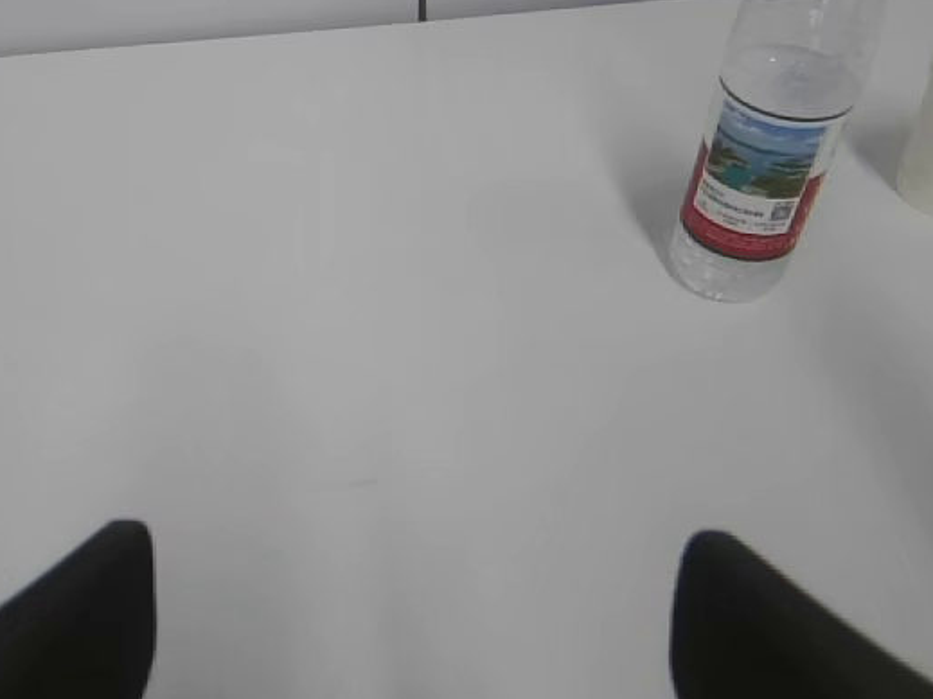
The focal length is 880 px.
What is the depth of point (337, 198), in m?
0.558
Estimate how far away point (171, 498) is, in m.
0.414
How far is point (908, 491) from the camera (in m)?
0.404
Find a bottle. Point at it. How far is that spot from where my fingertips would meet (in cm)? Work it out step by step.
Where the fingertips would meet: at (426, 594), depth ≈ 12.0 cm
Bottle: at (804, 40), depth ≈ 38.0 cm
Forward = object depth - fingertip depth = 38.0 - 12.0 = 26.0 cm
Right of the fingertips ≈ 16.7 cm
Down from the fingertips ≈ -16.0 cm
Straight-line distance = sqrt(forward^2 + right^2 + down^2) = sqrt(26.0^2 + 16.7^2 + (-16.0)^2) = 34.8 cm
